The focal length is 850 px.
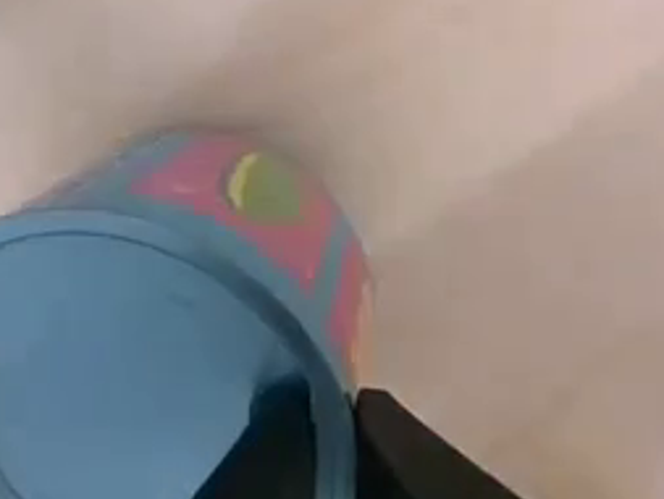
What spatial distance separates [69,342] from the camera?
4.20 inches

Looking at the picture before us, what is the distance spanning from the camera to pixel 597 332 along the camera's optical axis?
17.9 centimetres

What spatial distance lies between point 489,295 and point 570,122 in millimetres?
37

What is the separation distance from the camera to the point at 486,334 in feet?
0.58

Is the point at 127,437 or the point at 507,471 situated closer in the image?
the point at 127,437

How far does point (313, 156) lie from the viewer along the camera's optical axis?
163 millimetres

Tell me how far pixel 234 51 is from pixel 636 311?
0.10 metres

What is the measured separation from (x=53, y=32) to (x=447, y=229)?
0.273ft

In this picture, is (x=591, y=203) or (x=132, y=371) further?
(x=591, y=203)

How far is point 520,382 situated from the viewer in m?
0.18

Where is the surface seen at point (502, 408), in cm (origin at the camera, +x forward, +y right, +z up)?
(18.3, 3.5, -3.4)

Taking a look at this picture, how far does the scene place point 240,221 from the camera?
0.11m

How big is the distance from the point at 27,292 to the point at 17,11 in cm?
7.0

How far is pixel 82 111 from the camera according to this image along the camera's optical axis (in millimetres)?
157

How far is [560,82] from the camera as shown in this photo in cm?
16.3

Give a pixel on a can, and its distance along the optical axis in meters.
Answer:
(85,405), 0.109 meters

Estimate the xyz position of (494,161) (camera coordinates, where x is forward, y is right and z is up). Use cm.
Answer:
(16.6, 3.0, 1.7)
